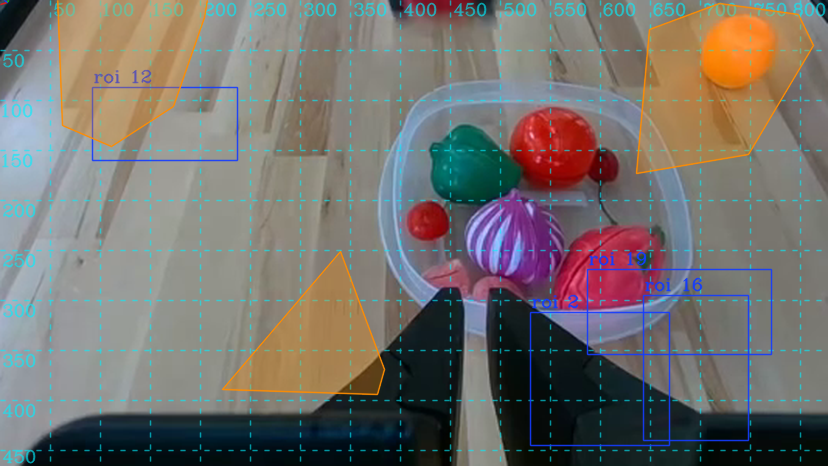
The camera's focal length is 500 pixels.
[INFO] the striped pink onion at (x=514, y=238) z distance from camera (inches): 11
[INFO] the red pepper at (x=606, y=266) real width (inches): 2
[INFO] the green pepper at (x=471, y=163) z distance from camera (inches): 12
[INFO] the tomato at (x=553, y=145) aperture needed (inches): 2
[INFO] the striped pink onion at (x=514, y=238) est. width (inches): 2
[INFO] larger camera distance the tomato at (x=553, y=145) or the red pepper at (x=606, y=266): tomato
